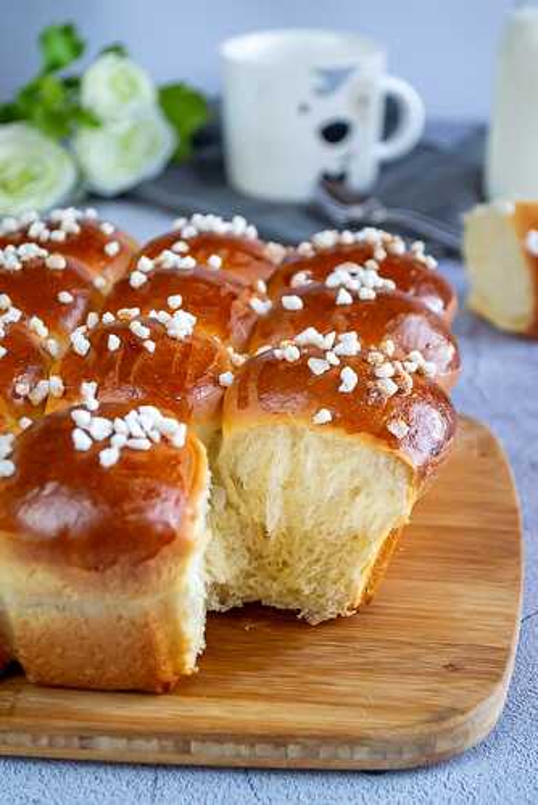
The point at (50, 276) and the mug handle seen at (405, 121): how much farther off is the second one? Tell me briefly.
My estimate is 24.8 cm.
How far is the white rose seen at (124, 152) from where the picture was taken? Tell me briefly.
Estimated at 96.2 cm.
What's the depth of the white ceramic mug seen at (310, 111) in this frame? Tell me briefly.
It's roughly 93.4 cm from the lens.
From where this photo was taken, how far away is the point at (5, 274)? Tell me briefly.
I'd estimate 72.2 cm.
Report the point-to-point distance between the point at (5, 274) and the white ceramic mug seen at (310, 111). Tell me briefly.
Close to 26.6 cm.
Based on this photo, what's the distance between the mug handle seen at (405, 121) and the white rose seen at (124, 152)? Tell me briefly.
About 15.2 cm.
